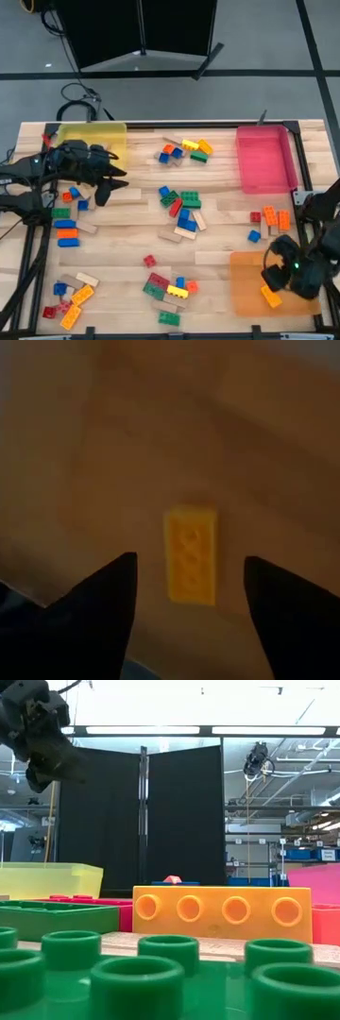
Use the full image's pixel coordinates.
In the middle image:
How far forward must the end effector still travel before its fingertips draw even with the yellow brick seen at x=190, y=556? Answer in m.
Measured along the approach axis, the fingertips are short of the yellow brick seen at x=190, y=556 by 0.085 m.
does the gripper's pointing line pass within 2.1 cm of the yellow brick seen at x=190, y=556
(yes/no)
No.
